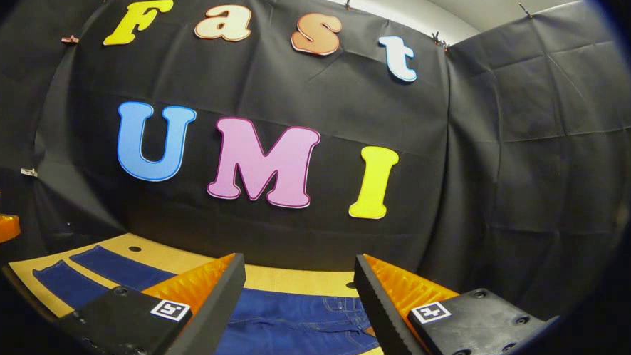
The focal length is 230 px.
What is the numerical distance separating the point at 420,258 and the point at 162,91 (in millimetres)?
1347

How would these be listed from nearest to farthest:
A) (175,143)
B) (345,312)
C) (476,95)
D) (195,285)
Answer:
1. (195,285)
2. (345,312)
3. (175,143)
4. (476,95)

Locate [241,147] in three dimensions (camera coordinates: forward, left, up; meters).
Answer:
(0.725, 0.247, 0.109)

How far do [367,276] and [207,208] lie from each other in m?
0.741

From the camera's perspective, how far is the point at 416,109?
2.981ft

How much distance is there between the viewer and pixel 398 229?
89.3 cm

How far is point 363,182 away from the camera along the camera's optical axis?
830mm

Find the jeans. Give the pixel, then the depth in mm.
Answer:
[284, 326], 448 mm

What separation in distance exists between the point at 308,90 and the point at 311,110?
9.6cm

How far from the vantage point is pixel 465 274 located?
72.3 centimetres

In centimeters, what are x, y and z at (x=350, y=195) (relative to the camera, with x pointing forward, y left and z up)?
(82.7, -12.6, -7.7)

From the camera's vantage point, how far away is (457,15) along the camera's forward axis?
51.84 inches

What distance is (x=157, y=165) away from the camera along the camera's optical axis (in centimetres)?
65.1

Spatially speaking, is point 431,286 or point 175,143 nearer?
point 431,286

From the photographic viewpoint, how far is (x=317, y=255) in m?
0.850

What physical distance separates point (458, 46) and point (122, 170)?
1878 mm

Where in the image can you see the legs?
[105,265]

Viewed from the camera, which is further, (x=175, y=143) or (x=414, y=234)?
(x=414, y=234)

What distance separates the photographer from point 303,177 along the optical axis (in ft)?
2.542
